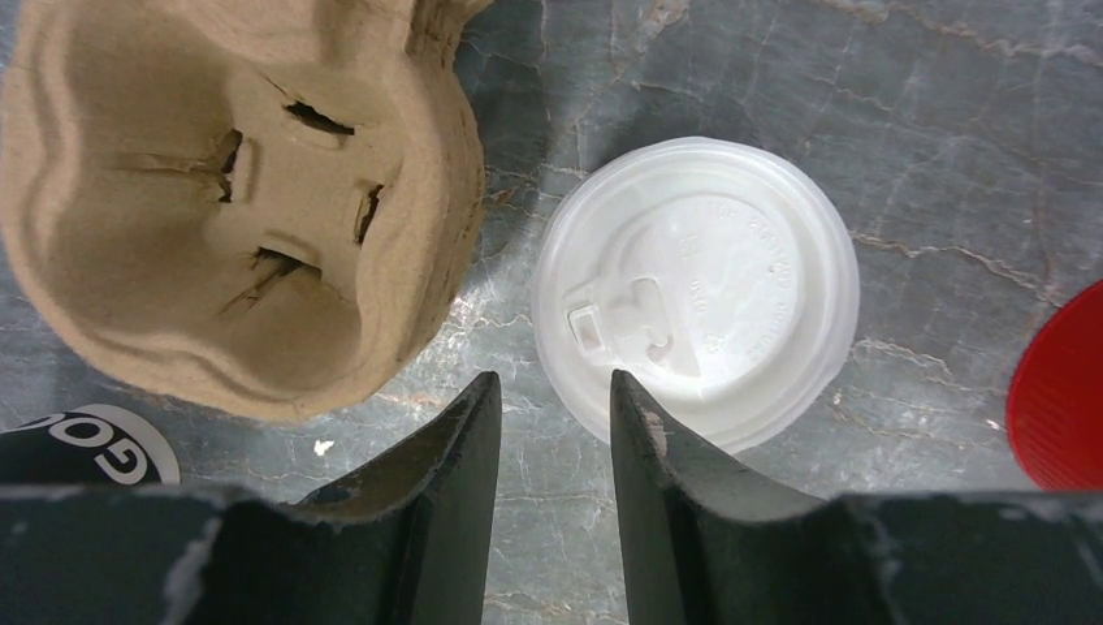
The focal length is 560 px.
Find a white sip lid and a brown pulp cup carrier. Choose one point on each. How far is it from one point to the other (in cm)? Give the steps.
White sip lid: pixel (695, 285), depth ≈ 16.3 cm
Brown pulp cup carrier: pixel (242, 156), depth ≈ 16.8 cm
Gap across the image ≈ 14.0 cm
Depth gap = 16.8 - 16.3 = 0.5 cm
Total distance = √(gap across the image² + depth gap²) = √(14.0² + 0.5²) = 14.0 cm
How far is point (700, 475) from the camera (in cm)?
8.2
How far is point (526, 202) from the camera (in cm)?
20.3
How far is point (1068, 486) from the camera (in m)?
0.189
